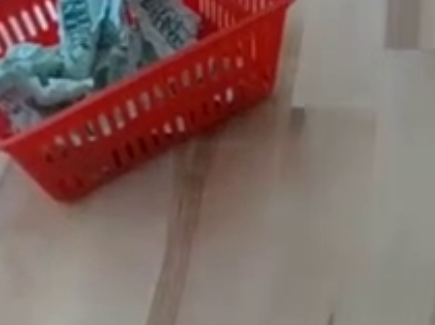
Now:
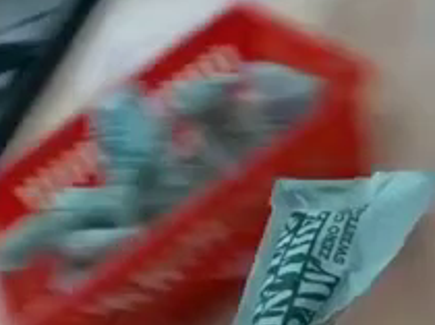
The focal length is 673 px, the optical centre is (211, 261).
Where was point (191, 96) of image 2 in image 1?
out of view
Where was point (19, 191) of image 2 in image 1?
out of view
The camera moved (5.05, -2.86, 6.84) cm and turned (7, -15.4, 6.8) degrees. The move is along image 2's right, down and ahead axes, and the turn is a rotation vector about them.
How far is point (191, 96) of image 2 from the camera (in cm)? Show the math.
Match in image 1: out of view, so can't triangulate
Depth by eye ~ 25.2 cm
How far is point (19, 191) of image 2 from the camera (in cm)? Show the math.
Match in image 1: out of view, so can't triangulate
Depth by eye ~ 30.8 cm
